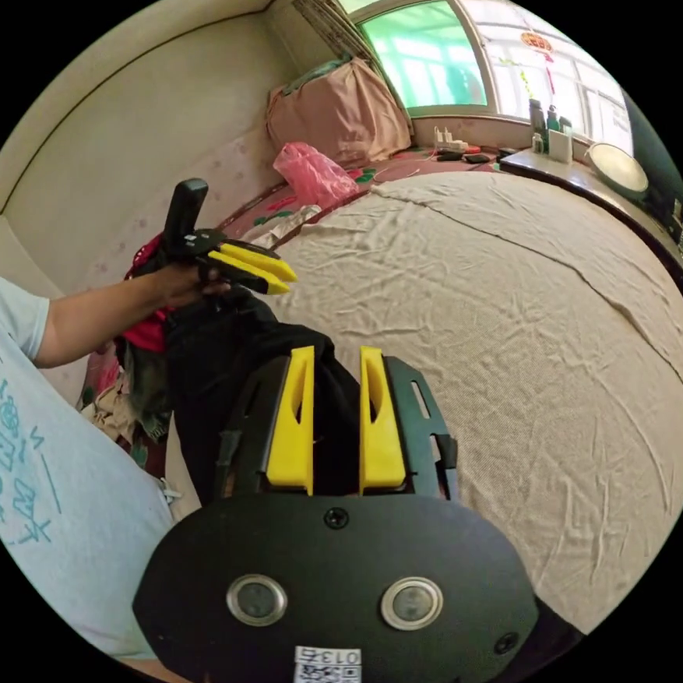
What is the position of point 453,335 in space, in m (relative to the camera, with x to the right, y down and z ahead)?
(0.185, -0.011, 0.335)

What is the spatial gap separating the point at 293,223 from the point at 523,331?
1.01 meters

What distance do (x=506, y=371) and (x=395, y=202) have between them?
2.108 feet

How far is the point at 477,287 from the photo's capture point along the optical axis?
1.210 ft

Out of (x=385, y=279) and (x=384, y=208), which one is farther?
(x=384, y=208)

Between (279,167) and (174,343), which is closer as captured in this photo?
(174,343)

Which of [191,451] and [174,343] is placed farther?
[174,343]

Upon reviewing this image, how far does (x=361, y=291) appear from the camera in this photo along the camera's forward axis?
459 mm

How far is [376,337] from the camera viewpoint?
381 millimetres

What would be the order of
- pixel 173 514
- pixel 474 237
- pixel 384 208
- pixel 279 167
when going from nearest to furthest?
pixel 173 514
pixel 474 237
pixel 384 208
pixel 279 167

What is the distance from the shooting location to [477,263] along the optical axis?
0.40 metres

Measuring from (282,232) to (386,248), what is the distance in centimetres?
64.6

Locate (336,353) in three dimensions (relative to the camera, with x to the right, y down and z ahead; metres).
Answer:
(-0.010, 0.021, 0.391)

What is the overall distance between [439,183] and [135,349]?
3.987ft

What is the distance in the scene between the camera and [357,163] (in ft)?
4.87

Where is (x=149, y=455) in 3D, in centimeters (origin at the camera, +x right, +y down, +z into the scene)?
(-67.8, 39.9, 51.8)

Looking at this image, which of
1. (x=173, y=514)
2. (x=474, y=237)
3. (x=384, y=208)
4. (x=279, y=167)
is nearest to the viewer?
(x=173, y=514)

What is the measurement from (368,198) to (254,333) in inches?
26.80

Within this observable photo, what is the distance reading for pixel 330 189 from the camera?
0.92m

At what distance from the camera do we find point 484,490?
20.1 cm

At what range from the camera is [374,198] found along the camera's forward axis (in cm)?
72.1

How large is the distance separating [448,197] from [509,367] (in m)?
0.60

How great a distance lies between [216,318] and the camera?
50.4 centimetres
